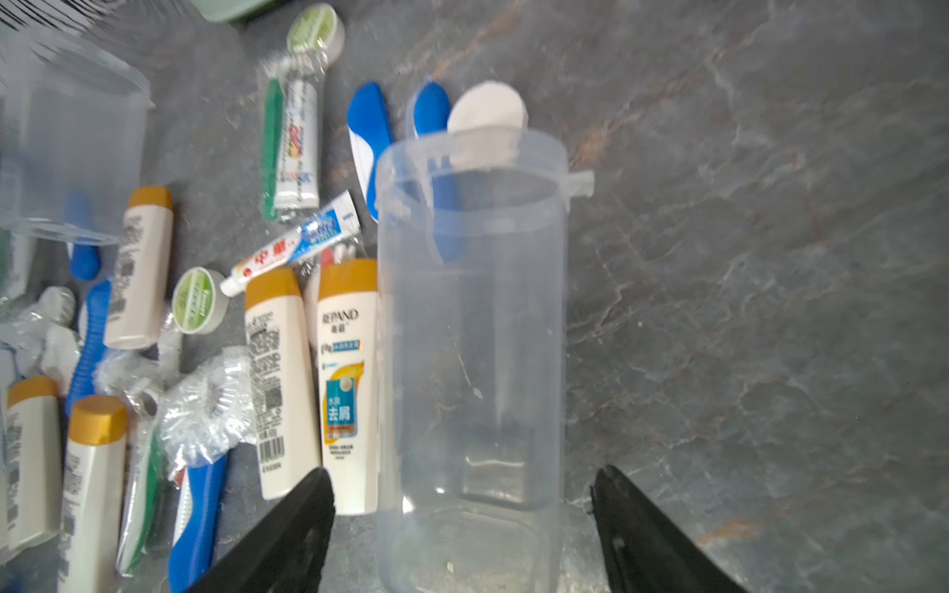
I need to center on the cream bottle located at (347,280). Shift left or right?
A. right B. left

B. left

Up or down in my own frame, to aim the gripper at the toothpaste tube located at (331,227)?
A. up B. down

A. up

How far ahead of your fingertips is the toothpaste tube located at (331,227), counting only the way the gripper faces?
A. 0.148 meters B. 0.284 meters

A. 0.148 meters

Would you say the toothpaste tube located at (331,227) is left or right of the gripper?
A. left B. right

A. left

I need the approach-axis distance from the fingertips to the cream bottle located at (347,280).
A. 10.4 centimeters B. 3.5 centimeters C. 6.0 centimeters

A. 10.4 centimeters

